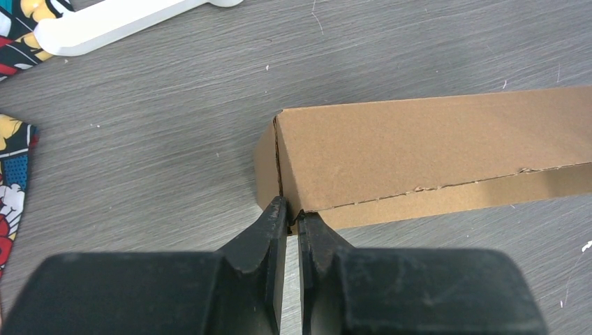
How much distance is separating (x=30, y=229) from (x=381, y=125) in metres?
0.33

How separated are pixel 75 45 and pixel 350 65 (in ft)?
0.94

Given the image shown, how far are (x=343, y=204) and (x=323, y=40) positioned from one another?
0.29 m

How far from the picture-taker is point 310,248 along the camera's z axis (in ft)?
0.28

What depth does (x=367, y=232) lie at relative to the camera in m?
0.35

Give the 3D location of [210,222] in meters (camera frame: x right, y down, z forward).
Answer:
(-0.090, 0.056, 0.317)

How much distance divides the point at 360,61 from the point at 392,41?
5.2cm

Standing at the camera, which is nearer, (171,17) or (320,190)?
(320,190)

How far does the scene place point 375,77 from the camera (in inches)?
14.35

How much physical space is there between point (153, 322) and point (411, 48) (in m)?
0.42

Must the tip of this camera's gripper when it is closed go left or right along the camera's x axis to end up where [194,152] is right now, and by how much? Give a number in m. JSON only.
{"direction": "left", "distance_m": 0.105}

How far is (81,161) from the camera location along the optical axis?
0.30 metres

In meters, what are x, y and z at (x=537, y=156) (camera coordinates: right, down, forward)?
(0.125, -0.007, 0.153)

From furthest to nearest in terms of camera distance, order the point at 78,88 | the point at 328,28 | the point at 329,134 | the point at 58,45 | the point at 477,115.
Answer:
the point at 328,28
the point at 78,88
the point at 58,45
the point at 477,115
the point at 329,134

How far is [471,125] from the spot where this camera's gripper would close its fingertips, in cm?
10.6

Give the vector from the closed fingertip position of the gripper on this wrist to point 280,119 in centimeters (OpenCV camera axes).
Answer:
(-0.5, -4.2, 0.1)

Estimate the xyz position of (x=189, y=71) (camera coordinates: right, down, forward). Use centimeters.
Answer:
(-11.4, -10.5, 32.3)

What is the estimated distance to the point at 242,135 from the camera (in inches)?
12.97

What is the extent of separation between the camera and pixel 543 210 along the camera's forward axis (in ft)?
1.30

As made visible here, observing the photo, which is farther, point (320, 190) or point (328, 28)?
point (328, 28)

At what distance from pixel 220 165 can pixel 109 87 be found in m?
0.14

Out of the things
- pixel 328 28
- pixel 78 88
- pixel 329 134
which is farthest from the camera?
pixel 328 28

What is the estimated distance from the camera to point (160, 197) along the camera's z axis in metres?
0.31

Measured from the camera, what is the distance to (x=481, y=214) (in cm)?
37.8

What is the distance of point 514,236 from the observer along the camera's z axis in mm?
386

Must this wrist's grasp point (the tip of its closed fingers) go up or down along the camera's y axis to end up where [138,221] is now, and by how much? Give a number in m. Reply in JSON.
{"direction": "down", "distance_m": 0.035}
